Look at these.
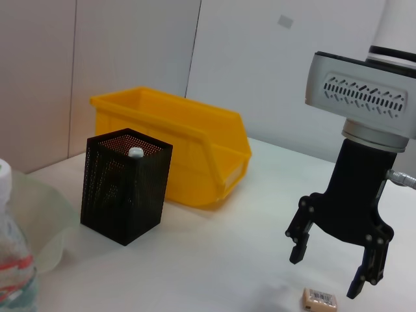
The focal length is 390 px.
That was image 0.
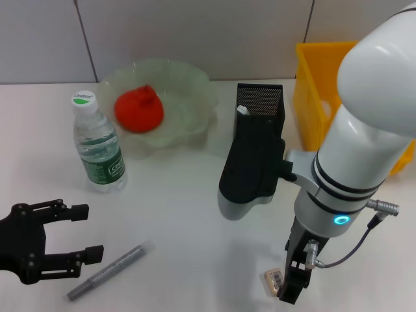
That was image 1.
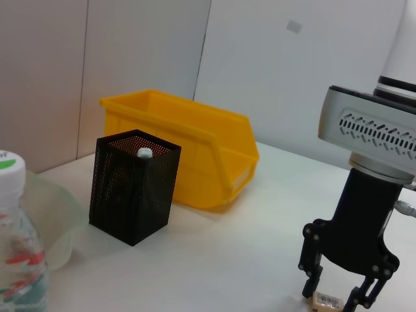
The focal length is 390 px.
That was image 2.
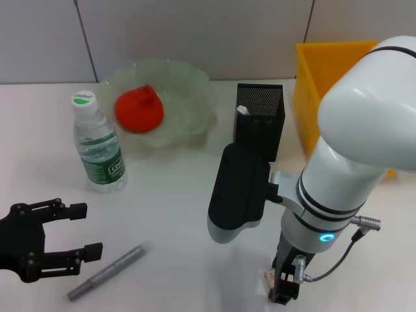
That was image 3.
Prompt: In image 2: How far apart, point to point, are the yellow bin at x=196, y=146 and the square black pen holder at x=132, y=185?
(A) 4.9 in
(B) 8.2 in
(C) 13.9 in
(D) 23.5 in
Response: (A) 4.9 in

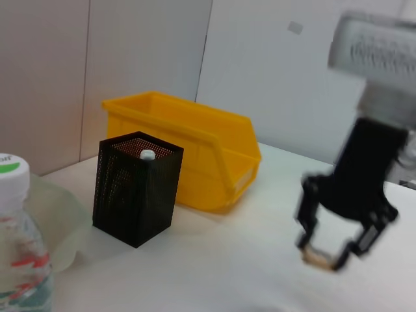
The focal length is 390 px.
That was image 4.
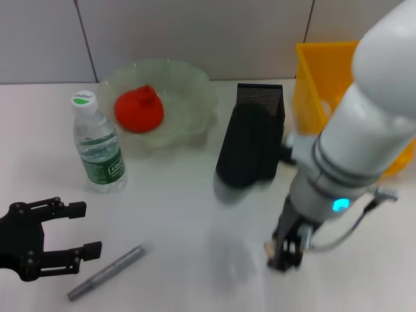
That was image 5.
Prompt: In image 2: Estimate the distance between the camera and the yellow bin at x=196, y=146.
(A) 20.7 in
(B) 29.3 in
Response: (A) 20.7 in

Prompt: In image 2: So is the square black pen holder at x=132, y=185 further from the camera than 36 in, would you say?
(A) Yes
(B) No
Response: (B) No

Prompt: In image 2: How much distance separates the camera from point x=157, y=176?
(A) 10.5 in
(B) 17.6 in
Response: (B) 17.6 in

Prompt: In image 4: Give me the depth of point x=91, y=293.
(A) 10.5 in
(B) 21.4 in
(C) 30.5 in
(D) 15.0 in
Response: (D) 15.0 in

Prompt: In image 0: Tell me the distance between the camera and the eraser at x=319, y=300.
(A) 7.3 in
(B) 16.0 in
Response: (B) 16.0 in

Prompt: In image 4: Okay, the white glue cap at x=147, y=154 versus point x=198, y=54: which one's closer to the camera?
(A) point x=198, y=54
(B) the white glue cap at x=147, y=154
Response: (B) the white glue cap at x=147, y=154

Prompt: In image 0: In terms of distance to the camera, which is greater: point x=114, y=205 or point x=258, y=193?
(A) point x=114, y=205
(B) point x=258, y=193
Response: (B) point x=258, y=193

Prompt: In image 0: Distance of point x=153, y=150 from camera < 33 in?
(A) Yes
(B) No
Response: (A) Yes

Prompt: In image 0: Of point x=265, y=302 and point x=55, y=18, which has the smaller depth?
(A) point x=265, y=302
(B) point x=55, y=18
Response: (A) point x=265, y=302

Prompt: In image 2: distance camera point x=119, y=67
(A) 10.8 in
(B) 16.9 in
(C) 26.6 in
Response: (C) 26.6 in

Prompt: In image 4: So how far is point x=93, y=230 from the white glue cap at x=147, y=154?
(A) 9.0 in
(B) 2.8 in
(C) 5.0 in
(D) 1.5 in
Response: (C) 5.0 in

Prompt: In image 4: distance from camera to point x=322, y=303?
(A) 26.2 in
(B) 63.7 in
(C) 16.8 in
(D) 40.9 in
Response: (C) 16.8 in

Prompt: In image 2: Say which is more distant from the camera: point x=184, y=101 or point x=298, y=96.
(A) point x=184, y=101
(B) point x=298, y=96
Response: (B) point x=298, y=96

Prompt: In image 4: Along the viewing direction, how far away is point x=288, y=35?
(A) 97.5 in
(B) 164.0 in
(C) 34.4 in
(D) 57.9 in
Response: (C) 34.4 in

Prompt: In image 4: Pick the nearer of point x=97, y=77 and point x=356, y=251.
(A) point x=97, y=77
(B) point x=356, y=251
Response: (B) point x=356, y=251

